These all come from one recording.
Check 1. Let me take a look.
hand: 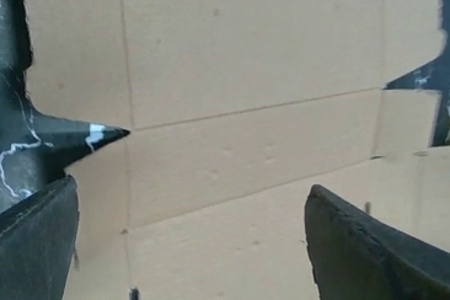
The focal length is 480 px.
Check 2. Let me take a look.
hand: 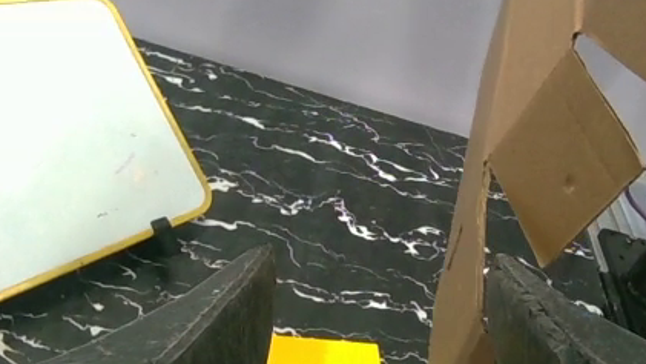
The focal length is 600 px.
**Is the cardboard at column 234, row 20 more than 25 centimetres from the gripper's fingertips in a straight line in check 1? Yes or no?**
no

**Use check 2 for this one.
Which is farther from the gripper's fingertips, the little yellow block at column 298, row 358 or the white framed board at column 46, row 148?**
white framed board

